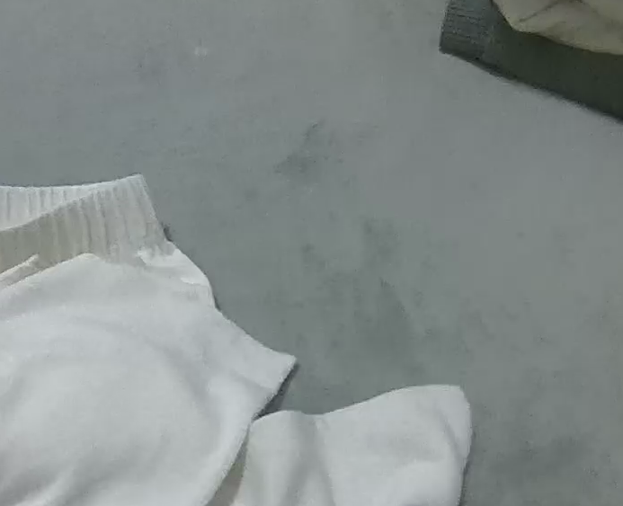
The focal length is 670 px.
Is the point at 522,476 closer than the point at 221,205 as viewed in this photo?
Yes

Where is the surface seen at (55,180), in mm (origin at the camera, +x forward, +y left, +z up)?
(230, 92, 28)

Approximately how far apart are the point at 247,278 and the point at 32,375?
0.079m

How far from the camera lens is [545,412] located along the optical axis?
18.1 cm

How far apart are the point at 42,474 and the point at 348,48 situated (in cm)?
24.5

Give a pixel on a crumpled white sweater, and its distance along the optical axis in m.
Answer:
(42, 405), 0.137 m

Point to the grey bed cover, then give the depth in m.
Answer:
(276, 54), 0.301 m

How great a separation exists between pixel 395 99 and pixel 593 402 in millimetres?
154

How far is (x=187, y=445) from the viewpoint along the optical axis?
0.145m

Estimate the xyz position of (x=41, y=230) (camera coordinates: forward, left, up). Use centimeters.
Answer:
(18.0, 7.6, 0.8)

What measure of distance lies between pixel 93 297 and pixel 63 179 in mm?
80

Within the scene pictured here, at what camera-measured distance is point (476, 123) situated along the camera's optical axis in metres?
0.278

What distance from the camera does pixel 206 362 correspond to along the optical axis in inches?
6.52

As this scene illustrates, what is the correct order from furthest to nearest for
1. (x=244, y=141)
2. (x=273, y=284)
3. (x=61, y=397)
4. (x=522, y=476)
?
(x=244, y=141)
(x=273, y=284)
(x=522, y=476)
(x=61, y=397)

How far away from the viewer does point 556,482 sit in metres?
0.166

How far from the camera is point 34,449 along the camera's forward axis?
128mm

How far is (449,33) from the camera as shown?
1.029 ft

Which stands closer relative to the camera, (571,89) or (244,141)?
(244,141)

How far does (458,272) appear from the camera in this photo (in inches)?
8.46
